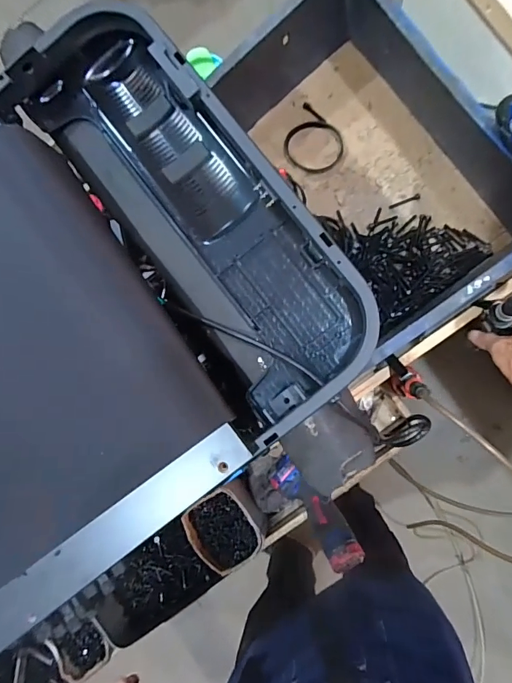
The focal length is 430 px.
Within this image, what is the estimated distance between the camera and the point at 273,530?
74.5 cm

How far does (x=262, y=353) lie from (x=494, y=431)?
3.349ft

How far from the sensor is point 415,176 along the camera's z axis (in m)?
0.721

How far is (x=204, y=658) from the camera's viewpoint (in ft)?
4.496

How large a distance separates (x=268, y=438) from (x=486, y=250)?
509 millimetres

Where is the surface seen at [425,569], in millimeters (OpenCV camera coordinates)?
(512, 684, 1268)

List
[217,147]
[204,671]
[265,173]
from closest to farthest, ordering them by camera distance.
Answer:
1. [265,173]
2. [217,147]
3. [204,671]

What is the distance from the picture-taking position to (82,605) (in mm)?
689

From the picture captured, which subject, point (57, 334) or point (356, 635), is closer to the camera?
point (356, 635)

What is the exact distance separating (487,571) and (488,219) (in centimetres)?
107.4

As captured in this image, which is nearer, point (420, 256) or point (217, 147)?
point (217, 147)

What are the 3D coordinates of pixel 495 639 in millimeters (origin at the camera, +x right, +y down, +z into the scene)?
(692, 856, 1204)

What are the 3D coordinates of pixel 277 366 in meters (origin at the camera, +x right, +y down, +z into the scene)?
(0.024, 0.027, 0.468)

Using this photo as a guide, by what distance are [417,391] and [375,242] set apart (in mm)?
292

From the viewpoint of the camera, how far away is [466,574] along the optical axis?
1244 millimetres

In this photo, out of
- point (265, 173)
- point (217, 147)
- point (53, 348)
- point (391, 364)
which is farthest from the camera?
point (53, 348)

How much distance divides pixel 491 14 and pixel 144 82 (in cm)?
40.7

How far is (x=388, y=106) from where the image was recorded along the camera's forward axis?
28.10 inches

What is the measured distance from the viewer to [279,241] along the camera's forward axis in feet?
1.507

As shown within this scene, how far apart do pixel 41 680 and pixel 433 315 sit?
0.907 m

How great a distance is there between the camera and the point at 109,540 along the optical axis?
1.449 ft

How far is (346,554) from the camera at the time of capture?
2.035 ft
